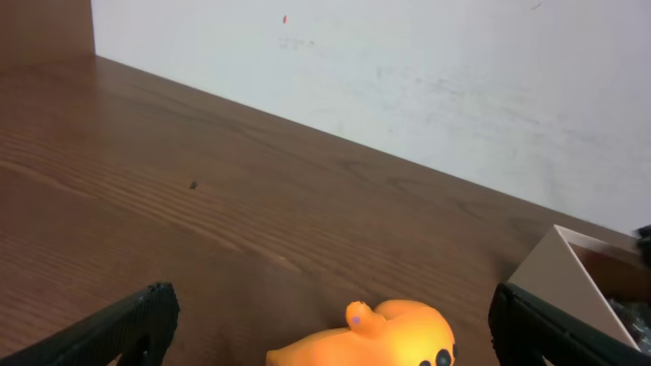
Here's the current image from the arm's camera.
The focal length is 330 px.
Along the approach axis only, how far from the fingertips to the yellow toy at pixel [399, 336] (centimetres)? 7.7
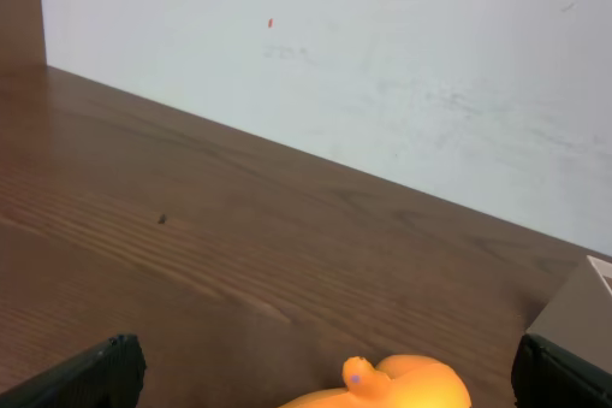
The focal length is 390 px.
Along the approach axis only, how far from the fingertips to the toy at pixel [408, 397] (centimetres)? 7.6
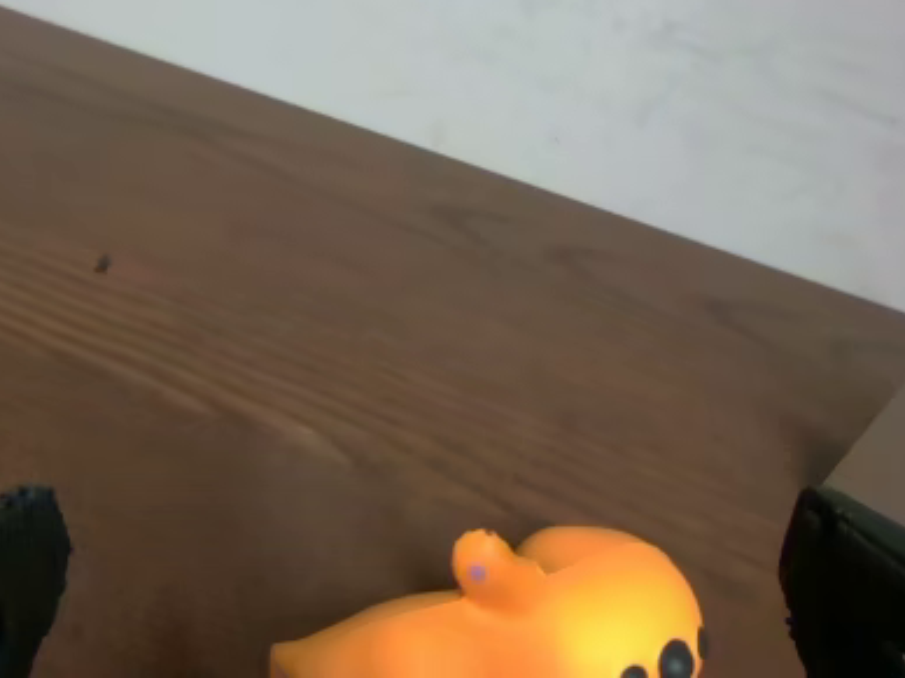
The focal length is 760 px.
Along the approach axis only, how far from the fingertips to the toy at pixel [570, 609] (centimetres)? 7.5
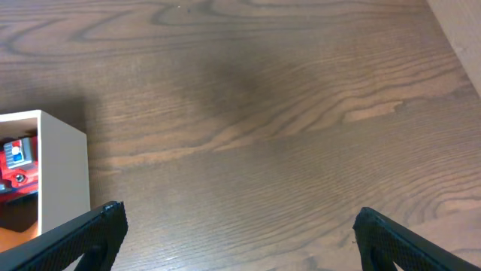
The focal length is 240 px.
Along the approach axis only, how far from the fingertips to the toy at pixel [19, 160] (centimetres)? 15.9
